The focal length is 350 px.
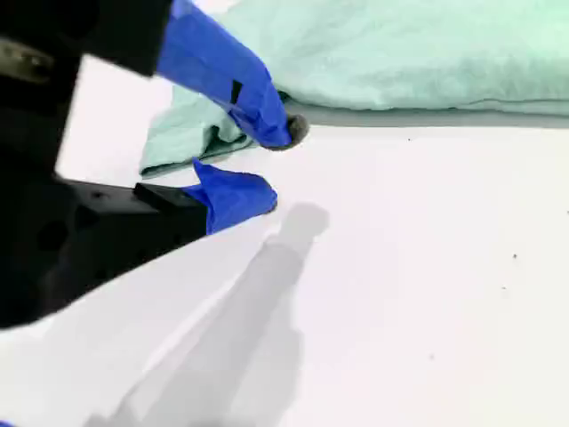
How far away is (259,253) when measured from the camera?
0.140 m

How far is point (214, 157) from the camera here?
0.629 feet

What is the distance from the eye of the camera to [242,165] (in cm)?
17.6

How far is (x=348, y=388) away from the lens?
0.095 m
